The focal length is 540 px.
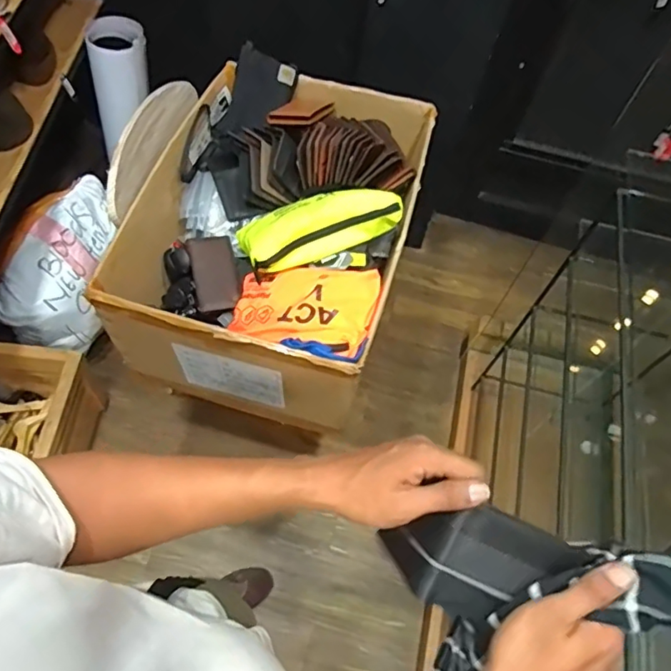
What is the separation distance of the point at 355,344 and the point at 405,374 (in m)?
0.881

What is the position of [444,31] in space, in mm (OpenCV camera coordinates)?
(264, -749, 1411)

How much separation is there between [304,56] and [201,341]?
103.1 cm

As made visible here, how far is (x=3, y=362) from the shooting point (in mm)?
1418

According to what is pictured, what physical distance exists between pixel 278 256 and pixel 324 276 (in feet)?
0.294

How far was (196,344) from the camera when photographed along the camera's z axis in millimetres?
934

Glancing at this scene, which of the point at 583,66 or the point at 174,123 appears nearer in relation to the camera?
the point at 174,123

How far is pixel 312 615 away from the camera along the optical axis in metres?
1.367

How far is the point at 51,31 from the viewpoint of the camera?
4.618ft

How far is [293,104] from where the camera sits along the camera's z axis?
1241mm

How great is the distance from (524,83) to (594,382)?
0.870 metres

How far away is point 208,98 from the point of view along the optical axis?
3.902 feet

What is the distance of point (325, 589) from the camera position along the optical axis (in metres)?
1.395

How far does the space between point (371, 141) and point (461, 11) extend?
1.813 ft

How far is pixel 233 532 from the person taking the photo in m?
1.389

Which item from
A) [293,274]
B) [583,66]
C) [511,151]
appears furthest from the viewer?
[511,151]

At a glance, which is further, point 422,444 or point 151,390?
point 151,390

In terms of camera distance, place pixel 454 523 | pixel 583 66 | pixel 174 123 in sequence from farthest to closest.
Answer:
pixel 583 66 → pixel 174 123 → pixel 454 523

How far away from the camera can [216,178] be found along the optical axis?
3.777 ft

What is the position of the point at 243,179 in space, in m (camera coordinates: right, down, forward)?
(-0.188, -0.312, 1.100)

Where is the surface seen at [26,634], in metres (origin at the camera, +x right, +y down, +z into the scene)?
(-0.155, 0.150, 0.254)

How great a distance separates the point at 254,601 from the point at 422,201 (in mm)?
1336

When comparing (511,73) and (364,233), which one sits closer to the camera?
(364,233)
